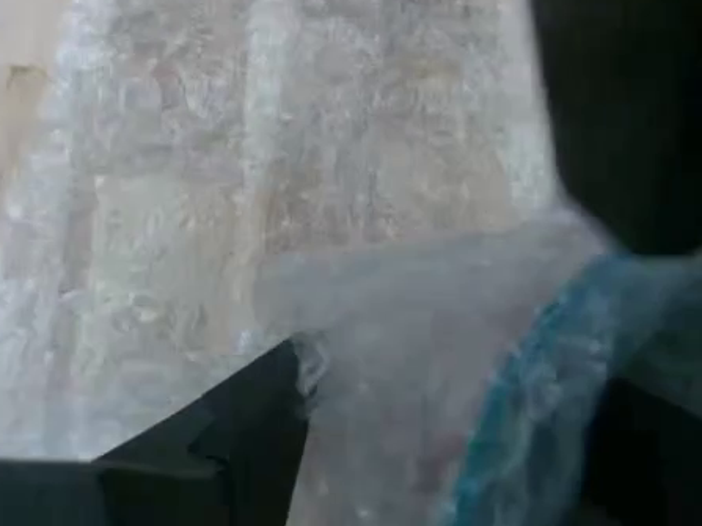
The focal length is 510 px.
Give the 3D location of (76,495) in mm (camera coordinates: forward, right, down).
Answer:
(34, -19, 16)

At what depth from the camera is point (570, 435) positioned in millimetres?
78

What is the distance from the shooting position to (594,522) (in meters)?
0.07

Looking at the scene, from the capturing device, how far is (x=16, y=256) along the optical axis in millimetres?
133

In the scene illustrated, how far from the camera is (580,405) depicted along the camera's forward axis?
2.99 inches

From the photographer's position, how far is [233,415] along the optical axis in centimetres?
6.8

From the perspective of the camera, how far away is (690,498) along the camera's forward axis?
0.05 m

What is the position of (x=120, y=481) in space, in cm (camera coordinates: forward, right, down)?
(3.6, -1.6, 1.6)

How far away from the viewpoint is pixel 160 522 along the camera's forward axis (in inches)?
1.65

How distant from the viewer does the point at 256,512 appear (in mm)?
68

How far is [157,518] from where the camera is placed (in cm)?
4.2

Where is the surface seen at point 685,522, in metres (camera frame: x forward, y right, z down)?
(0.054, 0.037, 0.028)
